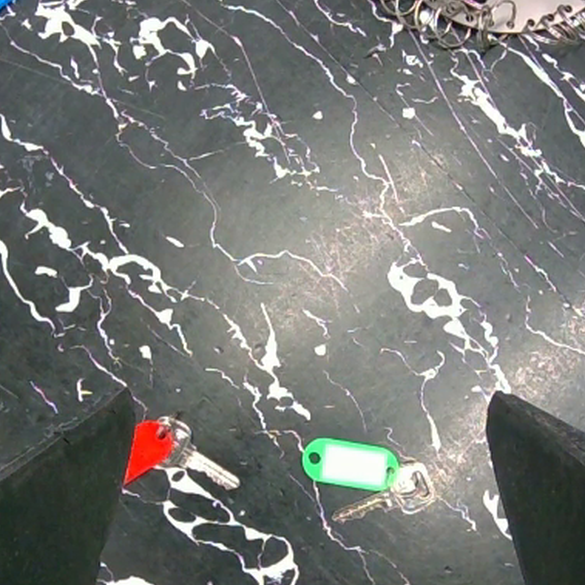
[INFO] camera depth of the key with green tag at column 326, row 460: 306 millimetres
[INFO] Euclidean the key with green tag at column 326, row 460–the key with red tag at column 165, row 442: 82 millimetres
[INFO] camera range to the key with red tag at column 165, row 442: 308 millimetres
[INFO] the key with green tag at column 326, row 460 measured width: 21 millimetres
